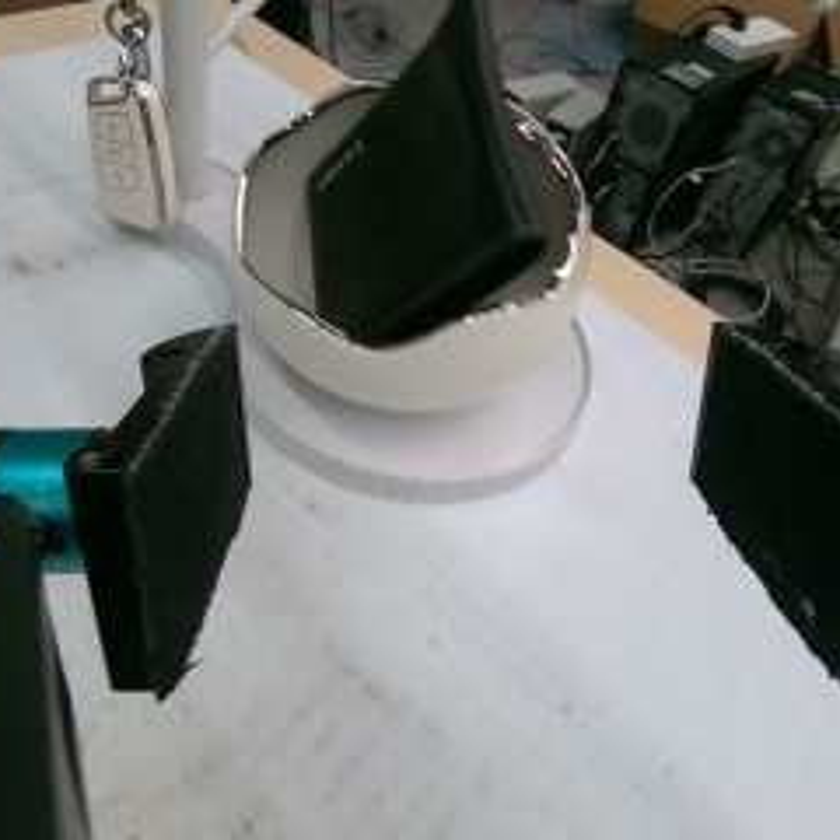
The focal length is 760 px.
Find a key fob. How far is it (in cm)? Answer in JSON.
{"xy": [131, 162], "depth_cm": 33.6}
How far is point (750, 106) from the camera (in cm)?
145.4
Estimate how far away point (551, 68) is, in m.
2.13
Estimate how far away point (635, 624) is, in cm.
28.1
